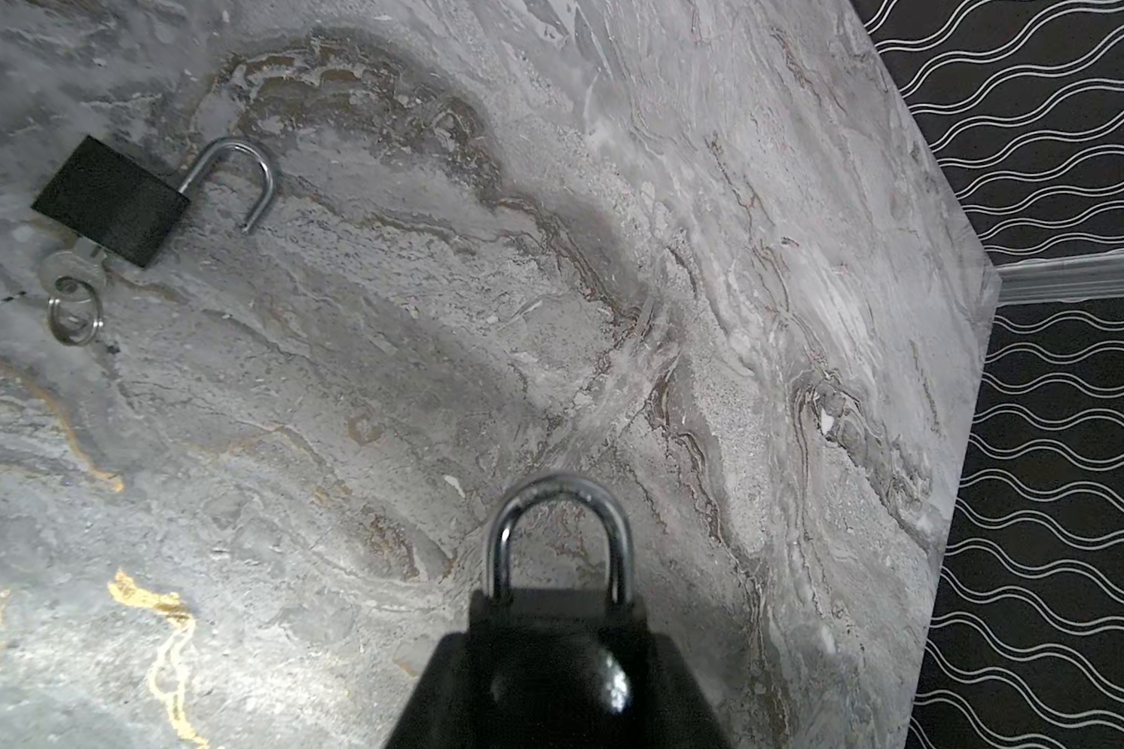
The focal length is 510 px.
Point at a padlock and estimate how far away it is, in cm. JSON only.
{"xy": [555, 644], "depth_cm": 8.1}
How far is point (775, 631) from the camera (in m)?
0.396
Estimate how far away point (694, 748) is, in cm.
6.5
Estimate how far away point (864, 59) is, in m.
0.448
